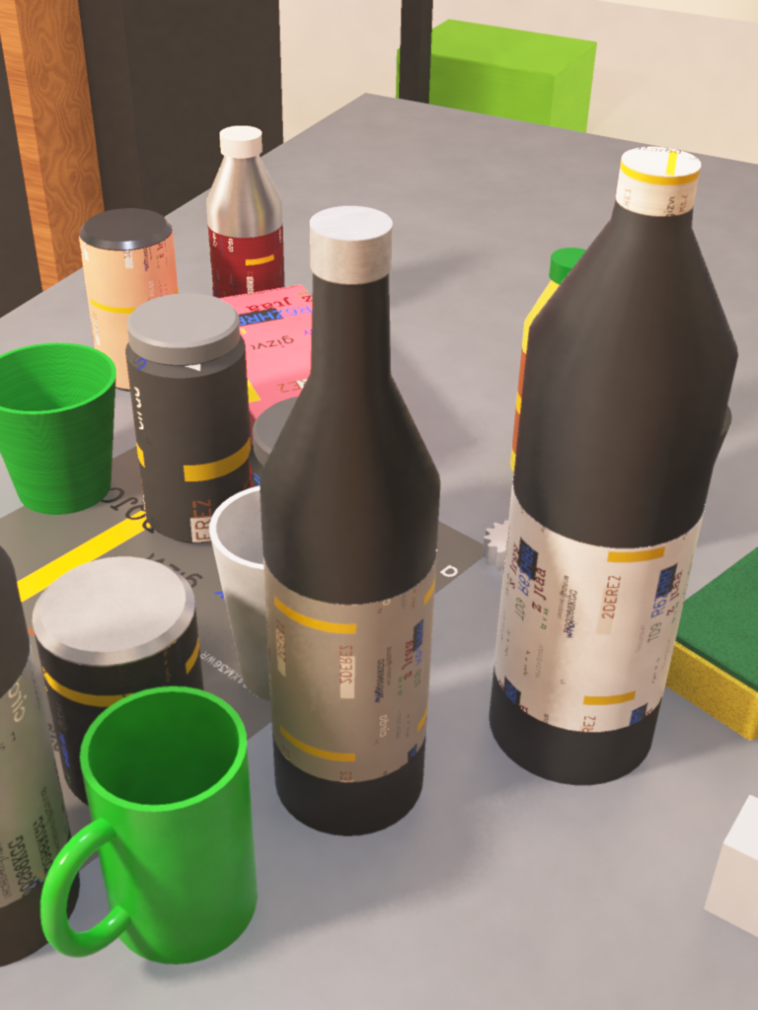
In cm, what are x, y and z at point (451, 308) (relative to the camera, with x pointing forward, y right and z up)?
(103.0, 6.2, 16.8)

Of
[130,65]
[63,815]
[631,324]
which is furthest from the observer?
[130,65]

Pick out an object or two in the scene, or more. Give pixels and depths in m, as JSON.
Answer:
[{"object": "jar", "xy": [189, 410], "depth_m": 0.701}, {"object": "bottle", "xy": [244, 219], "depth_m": 0.889}]

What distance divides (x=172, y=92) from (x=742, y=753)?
1570 millimetres

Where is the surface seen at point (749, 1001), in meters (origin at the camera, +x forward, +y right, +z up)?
(0.522, 0.160, -0.215)

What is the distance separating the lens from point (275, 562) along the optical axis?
1.656 feet

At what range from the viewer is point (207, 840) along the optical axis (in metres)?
0.49

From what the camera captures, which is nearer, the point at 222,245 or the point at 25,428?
the point at 25,428

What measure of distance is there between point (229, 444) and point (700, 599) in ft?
0.95

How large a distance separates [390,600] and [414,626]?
26mm

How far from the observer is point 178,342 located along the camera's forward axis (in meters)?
0.68

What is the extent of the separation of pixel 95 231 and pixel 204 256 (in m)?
0.25

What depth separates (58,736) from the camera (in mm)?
579

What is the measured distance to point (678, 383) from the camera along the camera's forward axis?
0.48 metres

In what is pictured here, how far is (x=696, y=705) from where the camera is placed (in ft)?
2.16

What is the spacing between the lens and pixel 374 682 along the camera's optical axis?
527 millimetres

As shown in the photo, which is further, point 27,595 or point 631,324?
point 27,595

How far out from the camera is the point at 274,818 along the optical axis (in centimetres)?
59.6
